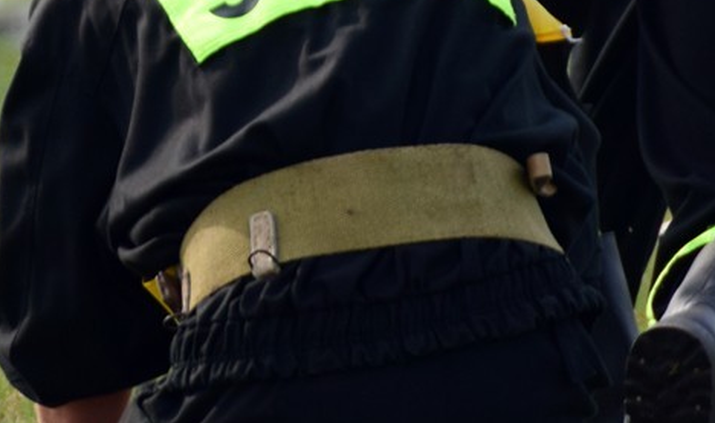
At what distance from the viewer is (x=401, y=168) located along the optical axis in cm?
561

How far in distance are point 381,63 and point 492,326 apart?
372 mm

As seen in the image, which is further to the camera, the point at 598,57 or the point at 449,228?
the point at 598,57

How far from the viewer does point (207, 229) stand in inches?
224

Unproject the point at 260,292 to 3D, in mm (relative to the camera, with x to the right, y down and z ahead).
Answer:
(-123, 103, 5590)

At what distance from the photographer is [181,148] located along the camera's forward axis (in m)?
5.71

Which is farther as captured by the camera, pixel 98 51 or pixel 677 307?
pixel 677 307

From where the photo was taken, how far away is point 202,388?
5616 millimetres

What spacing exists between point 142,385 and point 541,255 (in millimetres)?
601

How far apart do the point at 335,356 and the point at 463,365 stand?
0.18 metres

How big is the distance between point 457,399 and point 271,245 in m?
0.31

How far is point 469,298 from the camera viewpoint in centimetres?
565

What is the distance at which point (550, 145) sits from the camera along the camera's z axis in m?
5.95

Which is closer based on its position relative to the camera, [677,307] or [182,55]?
[182,55]

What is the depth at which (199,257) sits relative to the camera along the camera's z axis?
18.7ft

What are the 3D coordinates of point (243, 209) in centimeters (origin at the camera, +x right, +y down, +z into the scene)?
(-15, 0, 564)

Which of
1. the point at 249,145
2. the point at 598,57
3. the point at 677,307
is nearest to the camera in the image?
the point at 249,145

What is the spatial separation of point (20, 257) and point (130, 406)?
306mm

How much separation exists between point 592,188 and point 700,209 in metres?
1.66

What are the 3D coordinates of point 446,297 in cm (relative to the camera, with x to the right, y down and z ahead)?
(11, 11, 563)

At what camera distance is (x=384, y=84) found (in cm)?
567

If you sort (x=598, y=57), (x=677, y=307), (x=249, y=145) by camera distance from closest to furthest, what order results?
(x=249, y=145)
(x=677, y=307)
(x=598, y=57)

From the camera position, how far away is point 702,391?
6.85 m
